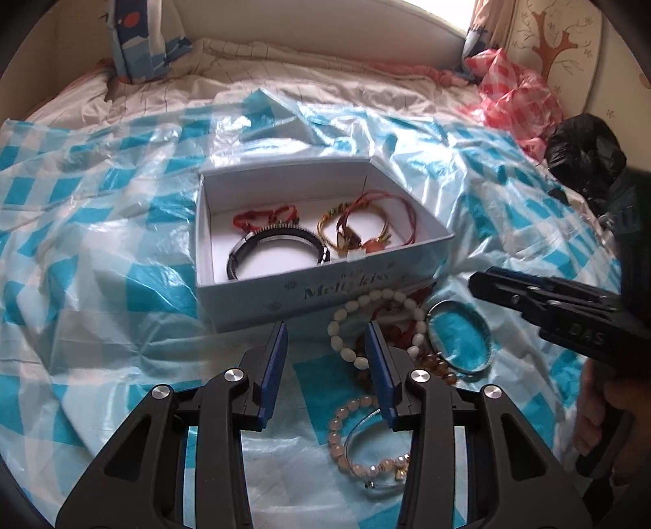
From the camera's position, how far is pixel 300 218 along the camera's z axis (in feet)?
0.786

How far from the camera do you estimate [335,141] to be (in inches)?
14.72

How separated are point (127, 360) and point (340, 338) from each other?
0.149 metres

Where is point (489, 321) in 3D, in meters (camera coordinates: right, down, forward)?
(0.149, 0.051, 0.186)

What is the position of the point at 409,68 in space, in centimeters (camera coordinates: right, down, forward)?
(38.9, -89.1, 82.6)

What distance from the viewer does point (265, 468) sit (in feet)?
0.330

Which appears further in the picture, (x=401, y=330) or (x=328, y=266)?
(x=401, y=330)

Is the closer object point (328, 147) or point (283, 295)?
point (283, 295)

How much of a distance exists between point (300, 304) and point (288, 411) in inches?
2.64

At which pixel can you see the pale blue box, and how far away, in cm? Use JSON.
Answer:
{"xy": [326, 293], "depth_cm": 15.6}

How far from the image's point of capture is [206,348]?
139 millimetres

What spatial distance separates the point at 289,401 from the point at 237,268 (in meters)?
0.105

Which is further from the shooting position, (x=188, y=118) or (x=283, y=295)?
(x=188, y=118)

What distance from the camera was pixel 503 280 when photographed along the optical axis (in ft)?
0.435

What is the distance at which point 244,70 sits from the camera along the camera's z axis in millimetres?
585

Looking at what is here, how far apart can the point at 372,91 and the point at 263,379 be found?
2.449 feet

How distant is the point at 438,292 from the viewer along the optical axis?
204mm

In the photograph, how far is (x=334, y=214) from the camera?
0.802 feet
